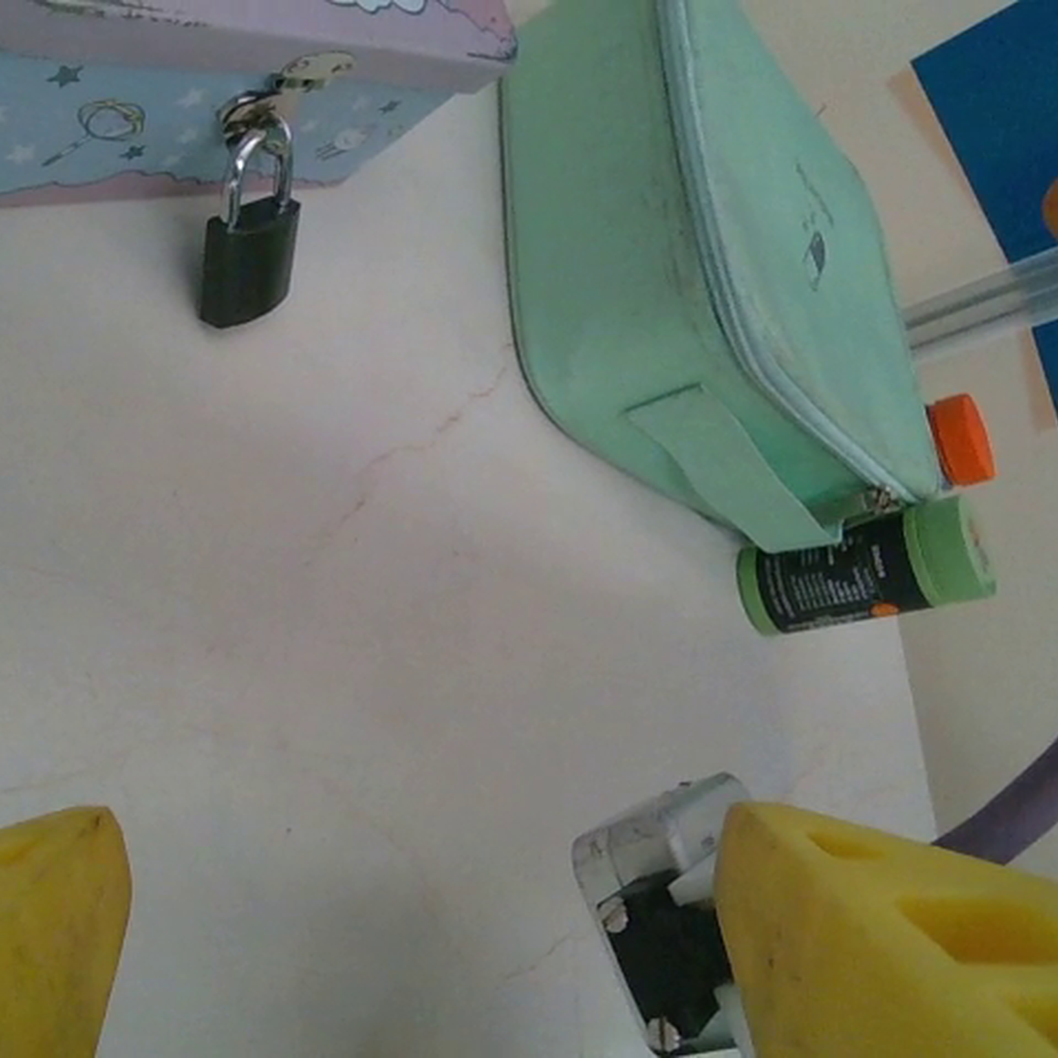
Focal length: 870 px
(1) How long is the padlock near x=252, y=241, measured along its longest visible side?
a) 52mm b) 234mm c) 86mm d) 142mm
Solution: a)
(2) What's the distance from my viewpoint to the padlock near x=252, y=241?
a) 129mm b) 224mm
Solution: b)
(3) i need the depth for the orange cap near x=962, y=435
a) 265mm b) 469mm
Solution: b)
